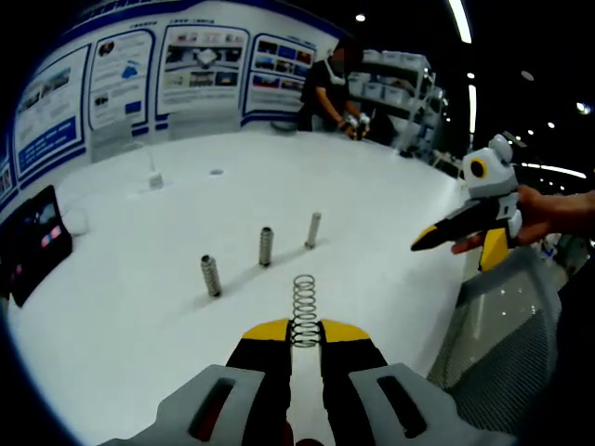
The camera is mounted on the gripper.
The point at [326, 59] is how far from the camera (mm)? 1116
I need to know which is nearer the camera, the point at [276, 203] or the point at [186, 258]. point at [186, 258]
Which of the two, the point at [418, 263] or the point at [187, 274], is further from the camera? point at [418, 263]
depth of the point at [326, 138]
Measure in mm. 1188
